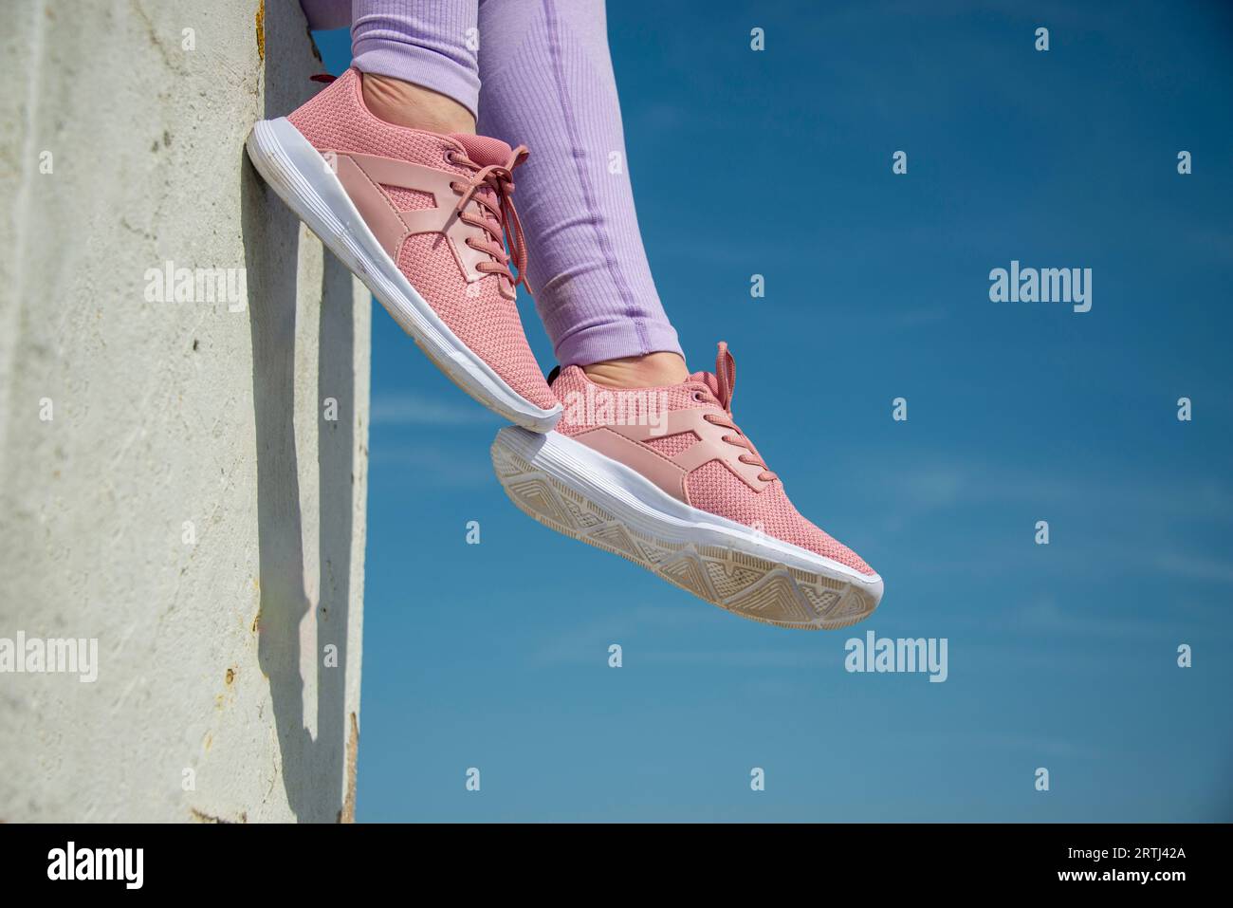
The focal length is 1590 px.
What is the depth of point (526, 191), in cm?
102.1
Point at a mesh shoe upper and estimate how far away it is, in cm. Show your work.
Pixel: (435, 250)
Endpoints: (341, 77), (551, 407)
Size in the image = √((551 − 341)² + (407 − 77)²) = 391 px
Actual size ≈ 23.4 cm
Depth = focal length × actual size / size in the image = 1590 × 23.4 / 391 = 95.2 cm
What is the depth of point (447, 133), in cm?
97.1
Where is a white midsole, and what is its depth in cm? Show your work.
Pixel: (661, 504)
Endpoints: (498, 436), (879, 596)
Size in the image = √((879 − 498)² + (596 − 436)²) = 413 px
Actual size ≈ 25.7 cm
Depth = focal length × actual size / size in the image = 1590 × 25.7 / 413 = 98.9 cm
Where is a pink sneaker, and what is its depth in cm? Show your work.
Pixel: (685, 498)
Endpoints: (506, 428), (876, 606)
Size in the image = √((876 − 506)² + (606 − 428)²) = 411 px
Actual size ≈ 25.8 cm
Depth = focal length × actual size / size in the image = 1590 × 25.8 / 411 = 99.8 cm
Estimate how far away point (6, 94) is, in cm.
72.7
